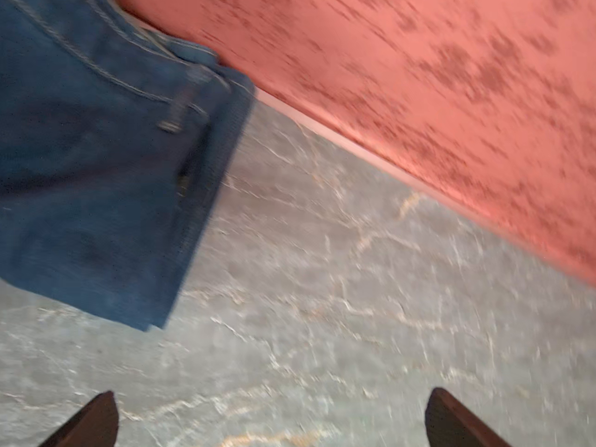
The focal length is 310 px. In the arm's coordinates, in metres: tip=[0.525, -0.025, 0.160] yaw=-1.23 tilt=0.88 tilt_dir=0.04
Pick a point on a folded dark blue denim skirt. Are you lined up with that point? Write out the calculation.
Folded dark blue denim skirt: pixel (21, 145)
Going straight down, the gripper lands at: (199, 379)
Gap right in the picture ≈ -0.121 m
Gap up in the picture ≈ 0.126 m
Picture right, in the arm's axes = (cos(yaw), sin(yaw)) = (cos(-1.23), sin(-1.23)) = (0.334, -0.942)
Picture up, in the arm's axes = (-sin(yaw), cos(yaw)) = (0.942, 0.334)
Move = gap right × picture right + gap up × picture up = -0.121 × (0.334, -0.942) + 0.126 × (0.942, 0.334) = (0.078, 0.156) m
New position = tip + move = (0.525, -0.025) + (0.078, 0.156) = (0.603, 0.131) m
Distance to move = √(0.078² + 0.156²) = 0.174 m
Lined up (within 0.02 m)? 0.174 ≥ 0.02, so no
